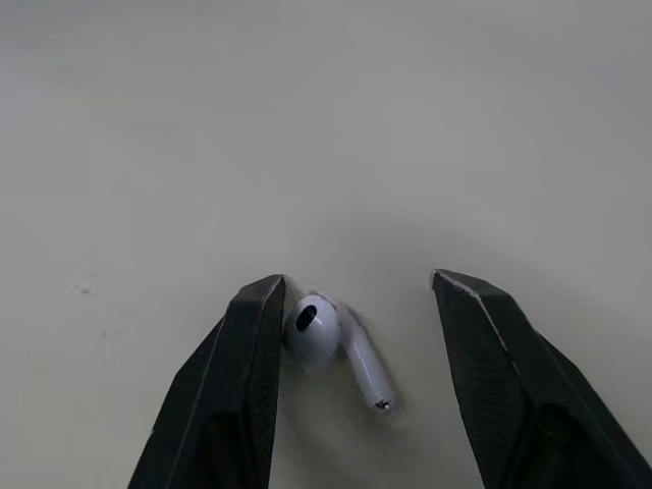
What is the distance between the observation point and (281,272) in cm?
10.5

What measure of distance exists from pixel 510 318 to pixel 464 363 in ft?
0.05

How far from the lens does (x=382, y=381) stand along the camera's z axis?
93 millimetres

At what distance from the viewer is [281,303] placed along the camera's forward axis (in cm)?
9.8

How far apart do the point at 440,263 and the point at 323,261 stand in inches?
1.22

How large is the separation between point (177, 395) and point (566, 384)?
6.2 centimetres

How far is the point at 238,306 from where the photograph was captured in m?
0.08

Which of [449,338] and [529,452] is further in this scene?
[449,338]

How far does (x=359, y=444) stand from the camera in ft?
0.30

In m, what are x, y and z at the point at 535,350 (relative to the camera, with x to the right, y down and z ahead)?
(0.034, 0.018, 0.065)

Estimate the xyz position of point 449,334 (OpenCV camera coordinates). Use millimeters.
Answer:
(27, 20, 89)

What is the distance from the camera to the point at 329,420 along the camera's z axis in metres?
0.09

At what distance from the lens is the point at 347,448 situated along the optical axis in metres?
0.09

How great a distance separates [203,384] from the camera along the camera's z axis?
0.06 m

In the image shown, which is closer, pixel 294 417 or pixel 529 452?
pixel 529 452

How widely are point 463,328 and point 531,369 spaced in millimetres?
20

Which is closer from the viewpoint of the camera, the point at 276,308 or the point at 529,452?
the point at 529,452

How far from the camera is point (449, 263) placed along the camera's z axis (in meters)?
0.10

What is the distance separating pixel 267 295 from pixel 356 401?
35 millimetres

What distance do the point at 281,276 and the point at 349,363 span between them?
0.03 metres

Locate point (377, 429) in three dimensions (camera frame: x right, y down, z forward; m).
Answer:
(0.011, 0.043, 0.092)
